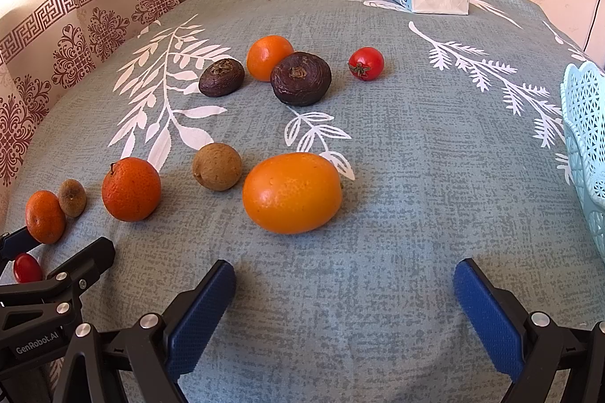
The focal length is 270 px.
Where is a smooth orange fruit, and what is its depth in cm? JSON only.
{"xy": [292, 191], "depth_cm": 10.6}
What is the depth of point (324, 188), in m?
0.110
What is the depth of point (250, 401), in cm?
7.8
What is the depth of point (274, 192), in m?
0.106
